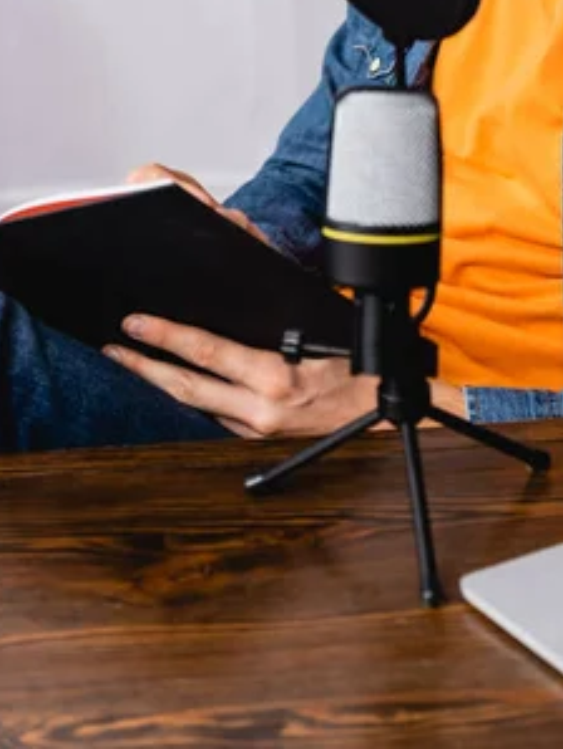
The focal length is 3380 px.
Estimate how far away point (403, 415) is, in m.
1.83
